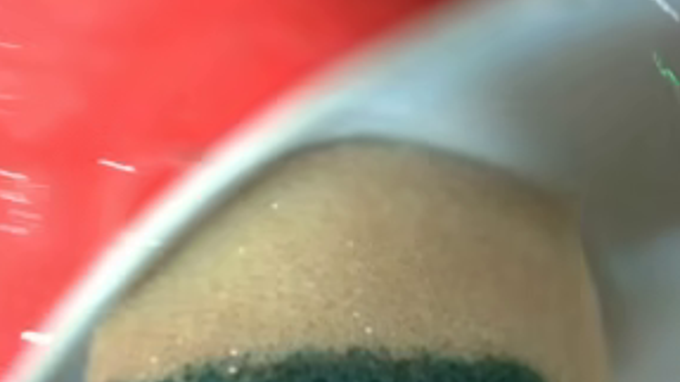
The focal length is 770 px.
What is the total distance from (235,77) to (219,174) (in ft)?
0.034

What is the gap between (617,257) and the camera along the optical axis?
96 mm

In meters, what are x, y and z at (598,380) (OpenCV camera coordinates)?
(0.030, 0.022, 0.093)

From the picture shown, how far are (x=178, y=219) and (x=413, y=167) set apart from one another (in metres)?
0.026

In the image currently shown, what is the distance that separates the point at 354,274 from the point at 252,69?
2.4 centimetres

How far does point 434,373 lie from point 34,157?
0.047 m

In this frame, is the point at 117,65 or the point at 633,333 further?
the point at 633,333

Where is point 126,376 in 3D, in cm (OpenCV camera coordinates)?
(-2.1, 1.8, 7.5)

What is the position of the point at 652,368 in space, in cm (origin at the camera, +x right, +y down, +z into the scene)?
(4.1, 2.3, 10.4)

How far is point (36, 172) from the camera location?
80 mm

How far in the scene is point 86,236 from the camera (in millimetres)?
83

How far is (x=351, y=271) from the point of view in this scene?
0.077 metres

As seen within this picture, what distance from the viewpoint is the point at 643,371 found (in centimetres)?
10.4

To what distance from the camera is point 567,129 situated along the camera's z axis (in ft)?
0.292

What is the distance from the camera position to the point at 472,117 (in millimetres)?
86

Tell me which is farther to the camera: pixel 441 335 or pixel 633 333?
pixel 633 333

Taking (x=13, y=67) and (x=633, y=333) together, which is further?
(x=633, y=333)

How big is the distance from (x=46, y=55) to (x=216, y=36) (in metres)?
0.017

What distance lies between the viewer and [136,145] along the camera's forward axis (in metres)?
0.081

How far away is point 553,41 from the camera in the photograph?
0.084 m

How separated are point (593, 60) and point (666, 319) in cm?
3.7
